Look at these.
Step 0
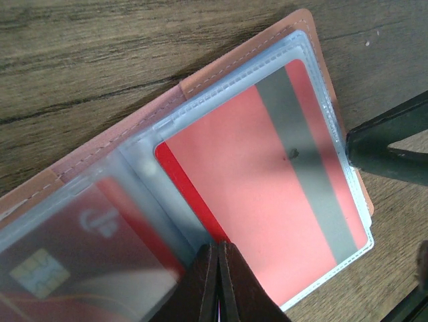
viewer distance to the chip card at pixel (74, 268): 2.8 inches
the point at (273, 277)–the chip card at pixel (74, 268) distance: 2.8 inches
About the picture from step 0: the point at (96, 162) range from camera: 2.8 inches
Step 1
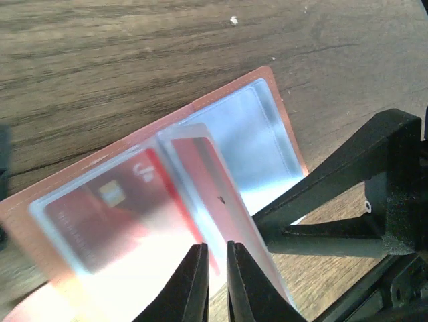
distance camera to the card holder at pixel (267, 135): 6.8 inches
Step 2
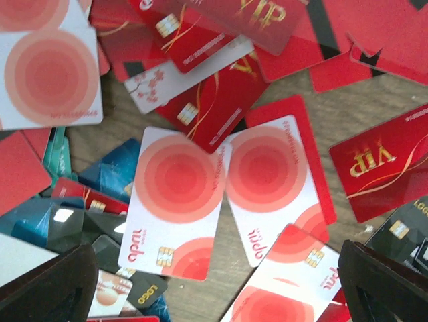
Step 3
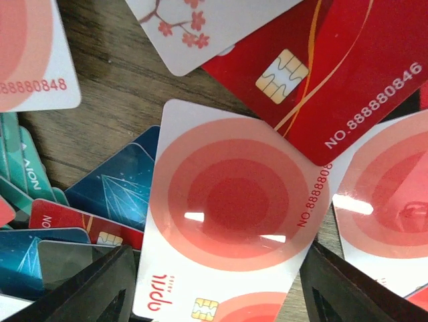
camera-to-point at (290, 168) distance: 3.0 inches
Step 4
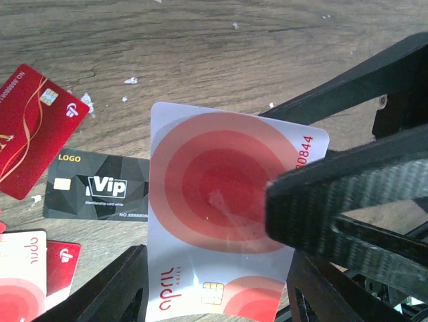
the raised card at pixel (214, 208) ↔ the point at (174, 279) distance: 1.3 inches
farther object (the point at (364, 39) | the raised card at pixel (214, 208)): The point at (364, 39)
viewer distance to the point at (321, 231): 2.5 inches
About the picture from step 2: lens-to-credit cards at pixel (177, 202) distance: 6.3 inches
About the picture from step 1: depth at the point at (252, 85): 6.5 inches
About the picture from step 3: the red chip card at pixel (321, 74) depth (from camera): 2.5 inches
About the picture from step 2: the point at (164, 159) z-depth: 6.3 inches
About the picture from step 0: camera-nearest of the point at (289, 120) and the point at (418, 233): The point at (289, 120)
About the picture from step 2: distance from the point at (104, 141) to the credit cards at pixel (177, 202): 2.3 inches
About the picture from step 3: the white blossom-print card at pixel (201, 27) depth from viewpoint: 2.4 inches
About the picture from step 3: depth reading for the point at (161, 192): 3.3 inches
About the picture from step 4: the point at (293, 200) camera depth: 2.5 inches
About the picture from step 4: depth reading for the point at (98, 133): 8.3 inches
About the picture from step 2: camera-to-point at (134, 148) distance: 6.4 inches
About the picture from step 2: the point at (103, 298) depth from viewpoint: 6.3 inches
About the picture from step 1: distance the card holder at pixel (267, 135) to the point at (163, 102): 2.8 inches
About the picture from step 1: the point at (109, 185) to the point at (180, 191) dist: 1.4 inches
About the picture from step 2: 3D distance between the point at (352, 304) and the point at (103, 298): 5.6 inches
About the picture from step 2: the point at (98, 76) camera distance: 5.9 inches
